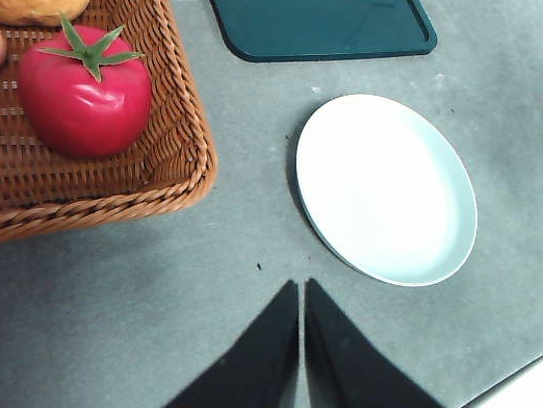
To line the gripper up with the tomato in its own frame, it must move 21 mm up.
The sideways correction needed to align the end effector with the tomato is 125 mm to the left.
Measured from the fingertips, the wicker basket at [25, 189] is 255 mm away.
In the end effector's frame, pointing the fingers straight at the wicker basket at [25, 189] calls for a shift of 178 mm to the left and 42 mm down.
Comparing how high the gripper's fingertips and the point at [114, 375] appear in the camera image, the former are higher.
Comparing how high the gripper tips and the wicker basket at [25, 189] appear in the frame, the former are lower.
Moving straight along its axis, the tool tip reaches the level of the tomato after 165 mm.
